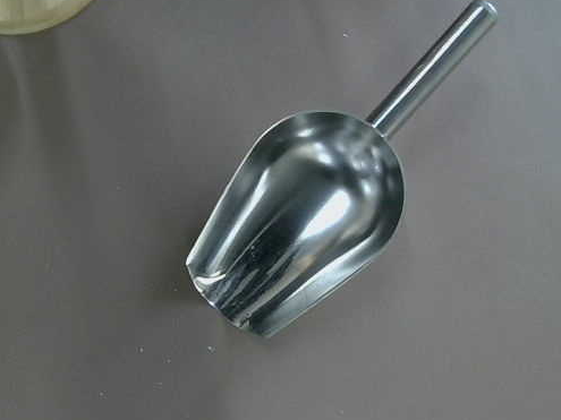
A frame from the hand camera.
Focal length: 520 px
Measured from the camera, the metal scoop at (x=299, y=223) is 31.4cm away.
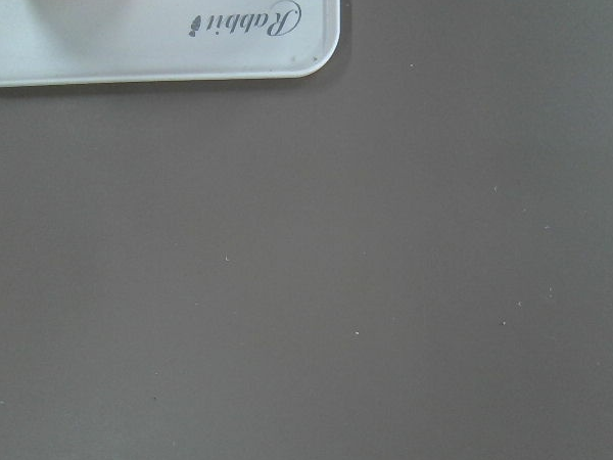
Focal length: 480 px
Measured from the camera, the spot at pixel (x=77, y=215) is 37.4cm away.
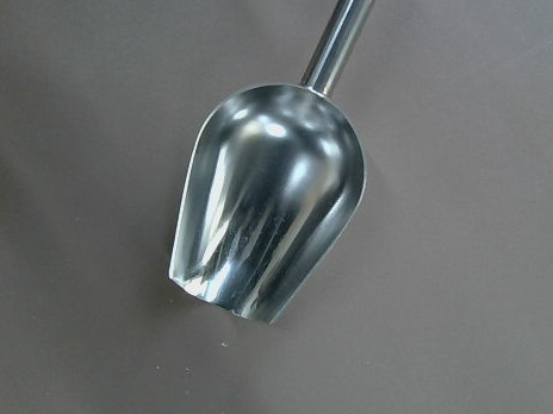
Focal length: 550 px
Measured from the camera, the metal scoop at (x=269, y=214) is 32.1cm away.
